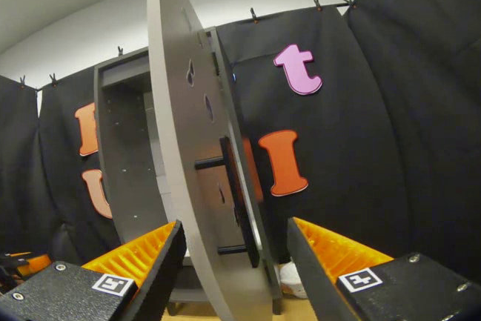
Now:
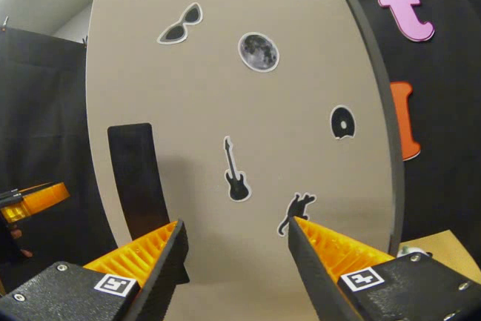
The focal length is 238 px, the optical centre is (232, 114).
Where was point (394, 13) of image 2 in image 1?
[286, 71]
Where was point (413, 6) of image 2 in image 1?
[305, 62]
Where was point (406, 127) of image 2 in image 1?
[292, 167]
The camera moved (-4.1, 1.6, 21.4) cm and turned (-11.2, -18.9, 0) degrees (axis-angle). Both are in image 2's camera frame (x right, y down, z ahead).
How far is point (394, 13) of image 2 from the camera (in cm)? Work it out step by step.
Match in image 1: (286, 71)
Lens distortion: too large to triangulate
Estimated depth ≈ 70.1 cm
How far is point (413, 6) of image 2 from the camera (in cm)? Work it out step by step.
Match in image 1: (305, 62)
Lens distortion: too large to triangulate
Estimated depth ≈ 65.4 cm
